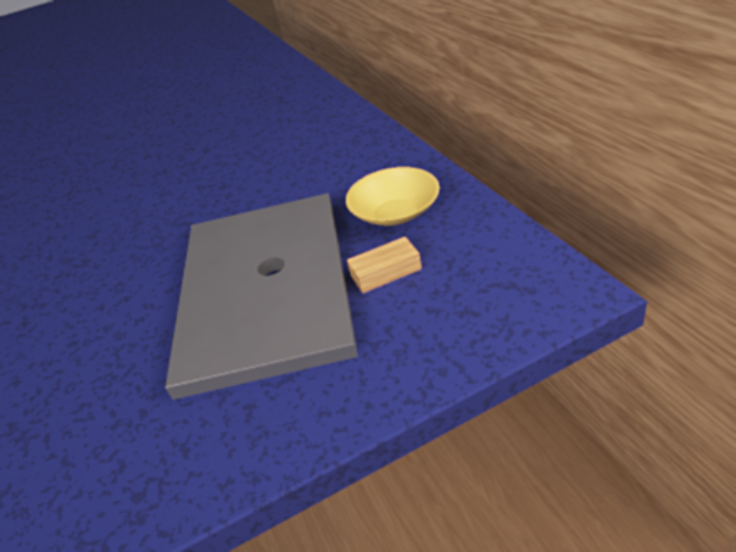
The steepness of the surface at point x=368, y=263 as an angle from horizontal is 1°.
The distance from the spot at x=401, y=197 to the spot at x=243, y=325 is 21 centimeters.
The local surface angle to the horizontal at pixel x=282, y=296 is 0°.
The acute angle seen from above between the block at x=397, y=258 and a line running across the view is 22°.
